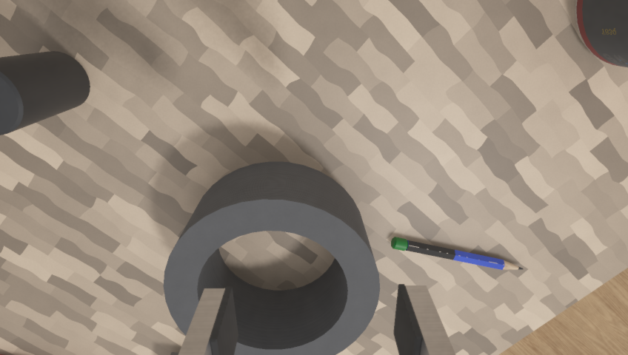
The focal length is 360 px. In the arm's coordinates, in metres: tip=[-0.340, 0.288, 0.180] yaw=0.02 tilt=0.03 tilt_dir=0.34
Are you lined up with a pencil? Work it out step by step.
Pencil: at (451, 254)
Where the gripper would land: (308, 164)
Offset right in the picture ≈ 0.089 m
Offset up in the picture ≈ -0.061 m
Picture right, in the arm's axes = (cos(yaw), sin(yaw)) = (cos(0.02), sin(0.02)) = (1.000, 0.020)
Picture up, in the arm's axes = (-sin(yaw), cos(yaw)) = (-0.020, 1.000)
Move = offset right × picture right + offset up × picture up = 0.089 × (1.000, 0.020) + (-0.061) × (-0.020, 1.000) = (0.090, -0.059) m
New position = tip + move = (-0.340, 0.288) + (0.090, -0.059) = (-0.250, 0.229) m
Length of the move = √(0.090² + (-0.059)²) = 0.108 m
Lined up (within 0.02 m)? 0.108 ≥ 0.02, so no
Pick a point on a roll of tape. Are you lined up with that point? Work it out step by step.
Roll of tape: at (278, 313)
Where the gripper would land: (308, 164)
Offset right in the picture ≈ -0.020 m
Offset up in the picture ≈ -0.091 m
Picture right, in the arm's axes = (cos(yaw), sin(yaw)) = (cos(0.02), sin(0.02)) = (1.000, 0.020)
Picture up, in the arm's axes = (-sin(yaw), cos(yaw)) = (-0.020, 1.000)
Move = offset right × picture right + offset up × picture up = -0.020 × (1.000, 0.020) + (-0.091) × (-0.020, 1.000) = (-0.018, -0.091) m
New position = tip + move = (-0.340, 0.288) + (-0.018, -0.091) = (-0.358, 0.197) m
Length of the move = √((-0.018)² + (-0.091)²) = 0.093 m
Lined up (within 0.02 m)? 0.093 ≥ 0.02, so no
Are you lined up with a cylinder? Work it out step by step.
Cylinder: at (39, 88)
Where the gripper would land: (308, 164)
Offset right in the picture ≈ -0.111 m
Offset up in the picture ≈ 0.051 m
Picture right, in the arm's axes = (cos(yaw), sin(yaw)) = (cos(0.02), sin(0.02)) = (1.000, 0.020)
Picture up, in the arm's axes = (-sin(yaw), cos(yaw)) = (-0.020, 1.000)
Move = offset right × picture right + offset up × picture up = -0.111 × (1.000, 0.020) + 0.051 × (-0.020, 1.000) = (-0.112, 0.049) m
New position = tip + move = (-0.340, 0.288) + (-0.112, 0.049) = (-0.452, 0.337) m
Length of the move = √((-0.112)² + 0.049²) = 0.122 m
Lined up (within 0.02 m)? 0.122 ≥ 0.02, so no
